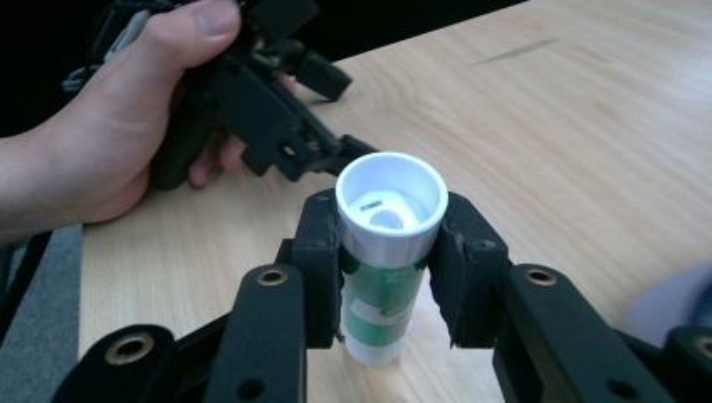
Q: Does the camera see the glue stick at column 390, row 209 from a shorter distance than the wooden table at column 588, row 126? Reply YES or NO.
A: YES
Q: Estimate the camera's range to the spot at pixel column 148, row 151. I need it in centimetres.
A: About 18.9 cm.
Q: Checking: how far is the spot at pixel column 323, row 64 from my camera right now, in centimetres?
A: About 26.5 cm from the camera.
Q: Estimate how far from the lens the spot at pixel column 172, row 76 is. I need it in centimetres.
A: It's about 16.3 cm away.
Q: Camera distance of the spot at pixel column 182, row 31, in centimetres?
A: Its depth is about 15.1 cm.
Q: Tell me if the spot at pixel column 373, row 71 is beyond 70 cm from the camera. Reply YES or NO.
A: NO
